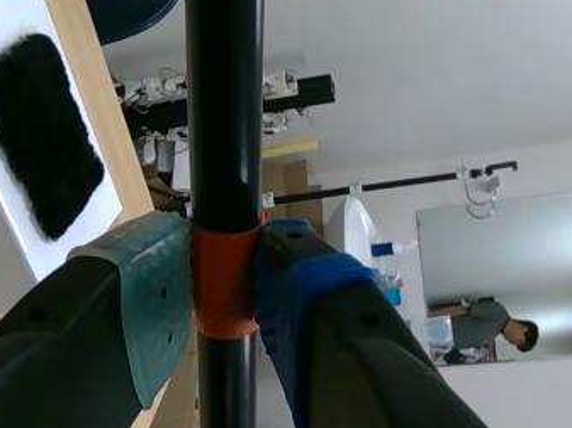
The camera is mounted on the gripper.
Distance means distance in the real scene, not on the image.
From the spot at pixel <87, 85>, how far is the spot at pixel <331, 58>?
approximately 5.1 ft
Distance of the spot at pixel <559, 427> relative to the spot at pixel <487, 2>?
approximately 5.0 ft
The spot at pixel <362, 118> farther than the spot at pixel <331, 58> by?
approximately 1.2 ft
